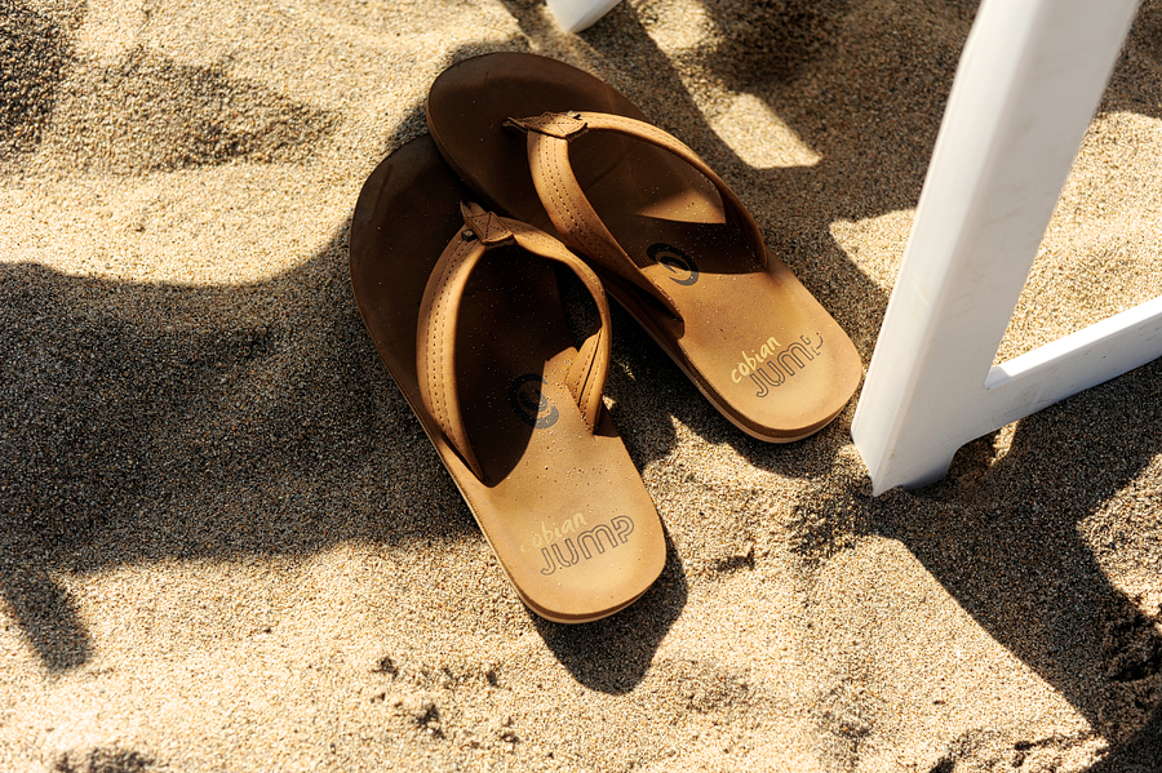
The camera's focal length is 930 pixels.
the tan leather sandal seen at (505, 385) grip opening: 105 millimetres.
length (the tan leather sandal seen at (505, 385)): 260 millimetres.
